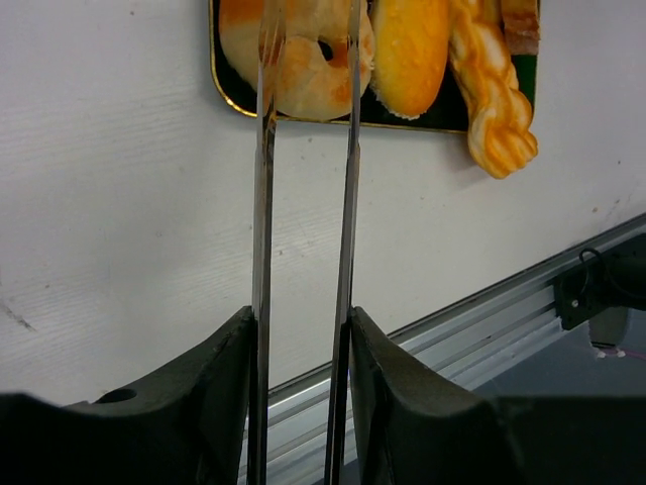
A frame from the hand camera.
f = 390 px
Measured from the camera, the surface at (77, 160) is 248 mm away.
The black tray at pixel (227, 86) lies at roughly 265 mm from the camera.
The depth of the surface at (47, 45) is 234 mm.
